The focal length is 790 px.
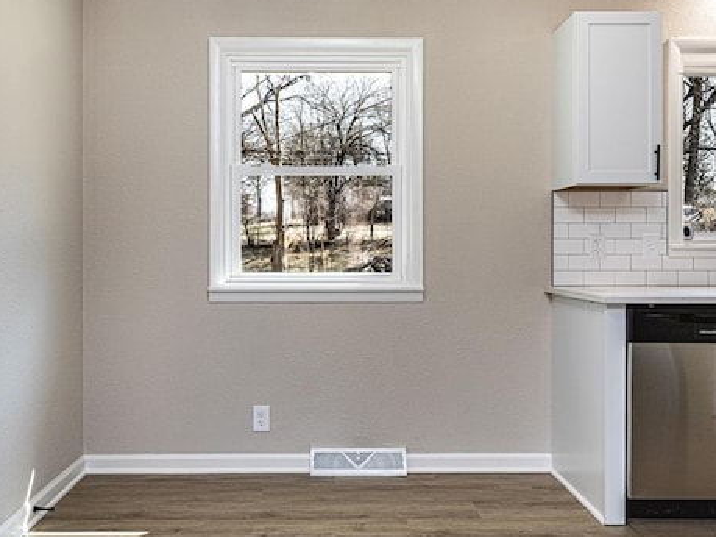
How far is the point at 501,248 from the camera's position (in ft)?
12.6

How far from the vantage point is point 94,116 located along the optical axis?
12.4ft

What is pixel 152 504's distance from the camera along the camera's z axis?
3.32 metres

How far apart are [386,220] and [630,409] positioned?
58.1 inches

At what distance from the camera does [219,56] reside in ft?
12.5

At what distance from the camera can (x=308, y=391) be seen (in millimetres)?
3822

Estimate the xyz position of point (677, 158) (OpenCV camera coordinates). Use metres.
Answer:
(1.55, -0.53, 3.88)

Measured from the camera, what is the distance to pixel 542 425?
386cm

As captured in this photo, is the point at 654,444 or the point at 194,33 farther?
the point at 194,33

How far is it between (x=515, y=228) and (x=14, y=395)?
233 cm

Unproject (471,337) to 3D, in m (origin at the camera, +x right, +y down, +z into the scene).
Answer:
(0.55, 0.34, 3.85)

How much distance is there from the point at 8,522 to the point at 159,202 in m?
1.58

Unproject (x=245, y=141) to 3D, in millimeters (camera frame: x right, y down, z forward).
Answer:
(-555, -627, 3912)

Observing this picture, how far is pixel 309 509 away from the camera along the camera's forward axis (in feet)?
10.7

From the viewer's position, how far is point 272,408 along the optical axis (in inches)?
150

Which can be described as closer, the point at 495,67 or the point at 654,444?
the point at 654,444

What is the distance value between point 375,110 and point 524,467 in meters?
1.88

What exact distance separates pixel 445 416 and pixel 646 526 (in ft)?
3.50

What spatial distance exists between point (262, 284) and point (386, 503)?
1188 millimetres

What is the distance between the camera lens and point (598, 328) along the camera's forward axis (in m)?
3.17
